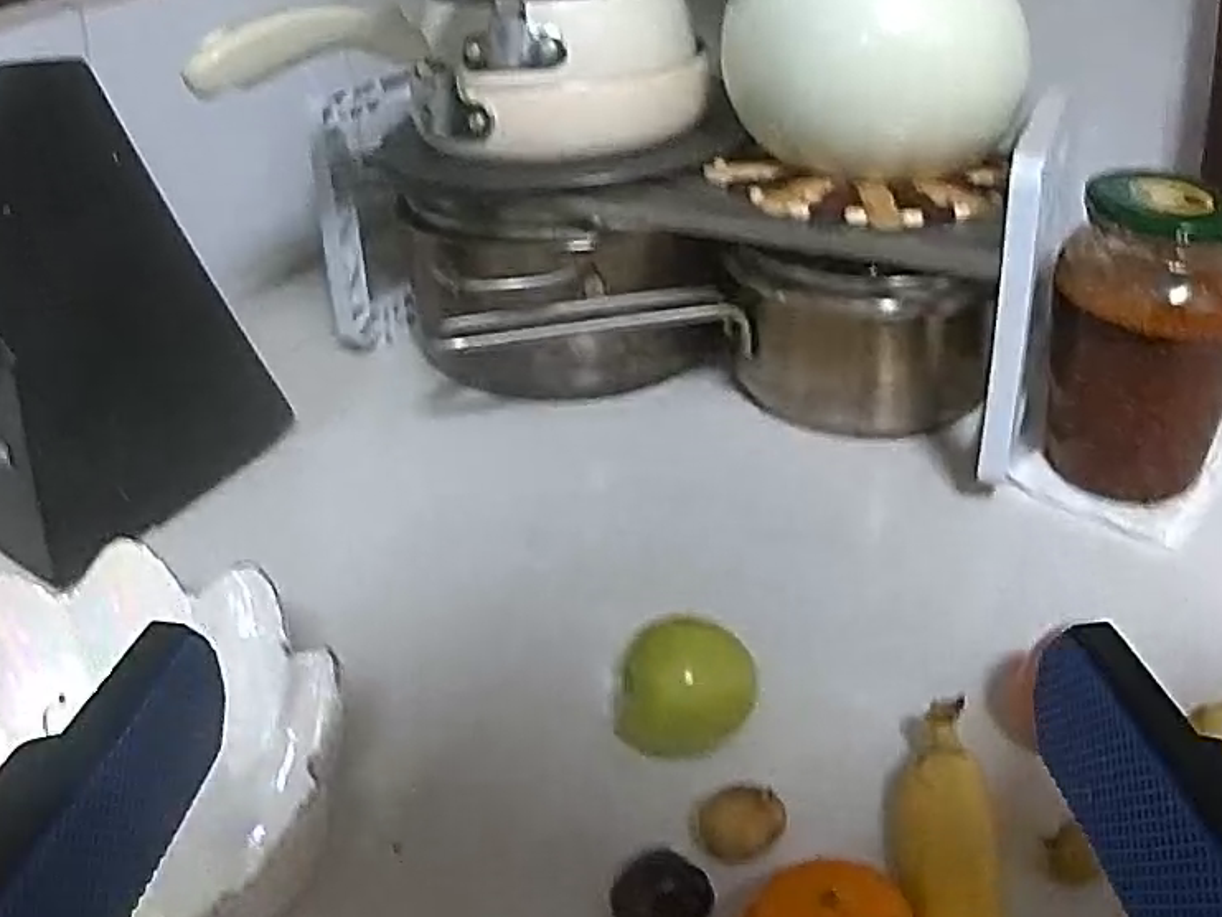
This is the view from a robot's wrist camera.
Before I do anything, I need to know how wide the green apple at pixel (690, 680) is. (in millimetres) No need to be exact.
That'd be about 47 millimetres.
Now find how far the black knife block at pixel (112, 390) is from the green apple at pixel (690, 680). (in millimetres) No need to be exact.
I get 295 millimetres.
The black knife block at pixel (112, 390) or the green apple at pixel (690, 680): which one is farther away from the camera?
The black knife block, I'd say.
